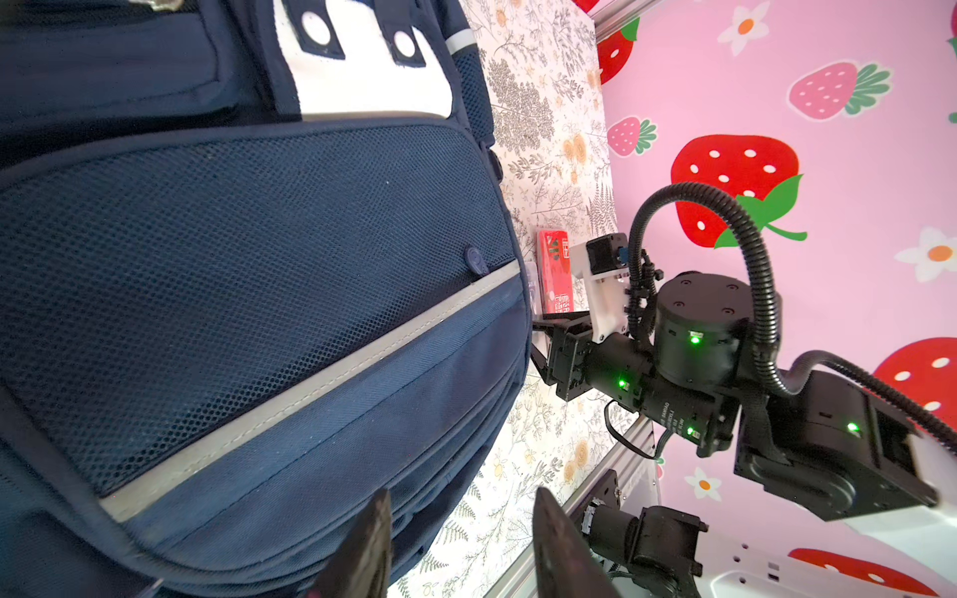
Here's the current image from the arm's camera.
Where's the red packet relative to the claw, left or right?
Right
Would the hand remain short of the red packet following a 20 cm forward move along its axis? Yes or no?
Yes
